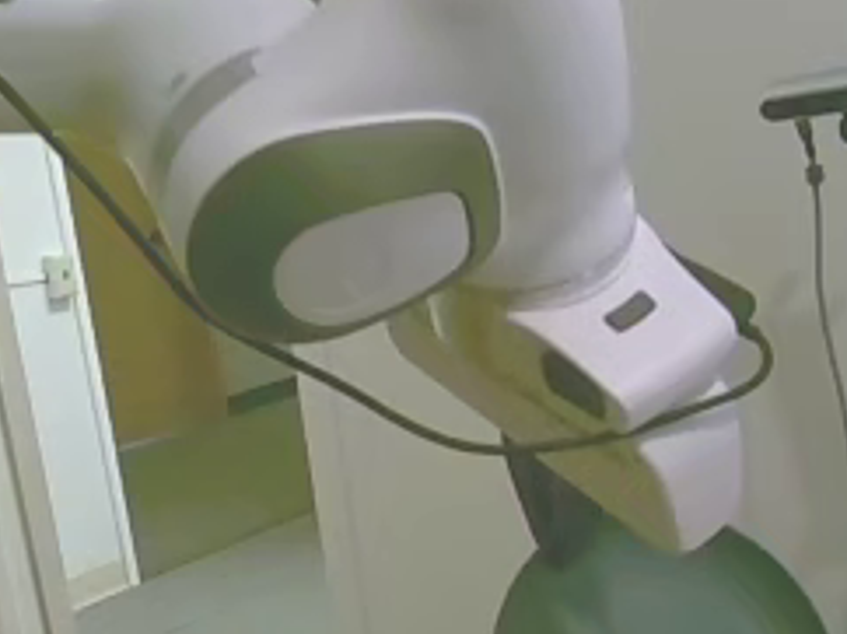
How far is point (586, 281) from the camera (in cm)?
52.1
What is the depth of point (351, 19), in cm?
44.4
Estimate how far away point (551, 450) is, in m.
0.607
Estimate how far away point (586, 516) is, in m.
0.670
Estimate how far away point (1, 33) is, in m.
0.491
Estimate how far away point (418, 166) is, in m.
0.446
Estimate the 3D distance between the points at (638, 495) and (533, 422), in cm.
6.3
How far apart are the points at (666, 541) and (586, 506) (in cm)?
9.5
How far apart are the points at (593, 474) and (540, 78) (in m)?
0.190
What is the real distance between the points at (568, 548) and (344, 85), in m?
0.304
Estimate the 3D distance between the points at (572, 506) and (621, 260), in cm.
15.3
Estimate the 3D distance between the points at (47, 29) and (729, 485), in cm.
31.4
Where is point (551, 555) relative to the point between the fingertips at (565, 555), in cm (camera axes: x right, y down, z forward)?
-0.9, -0.1, -1.4
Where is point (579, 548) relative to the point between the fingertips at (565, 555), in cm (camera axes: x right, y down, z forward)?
0.5, -0.4, -1.7
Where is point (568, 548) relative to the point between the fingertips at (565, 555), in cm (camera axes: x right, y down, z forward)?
-0.2, -0.5, -2.7
